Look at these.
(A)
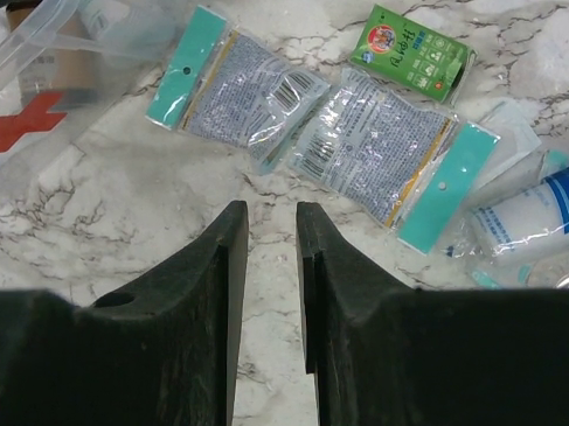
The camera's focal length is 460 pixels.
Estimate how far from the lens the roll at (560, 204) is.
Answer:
Roughly 0.222 metres
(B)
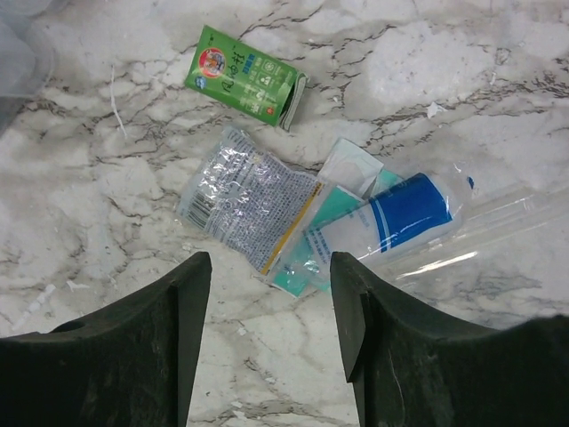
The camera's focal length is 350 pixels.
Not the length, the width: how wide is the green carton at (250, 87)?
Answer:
Roughly 0.032 metres
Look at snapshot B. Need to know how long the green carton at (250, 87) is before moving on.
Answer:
Roughly 0.061 metres
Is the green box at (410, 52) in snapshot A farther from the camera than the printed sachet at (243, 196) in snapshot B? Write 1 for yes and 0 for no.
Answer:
1
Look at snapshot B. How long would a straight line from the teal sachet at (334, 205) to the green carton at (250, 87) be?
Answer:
Roughly 0.082 metres
